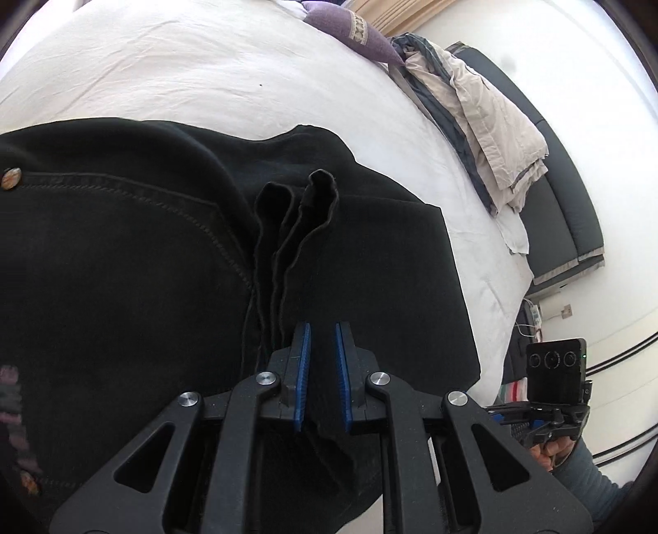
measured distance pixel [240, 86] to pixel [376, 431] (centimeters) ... 29.1
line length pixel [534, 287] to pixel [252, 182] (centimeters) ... 174.7
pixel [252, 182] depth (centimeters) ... 15.2
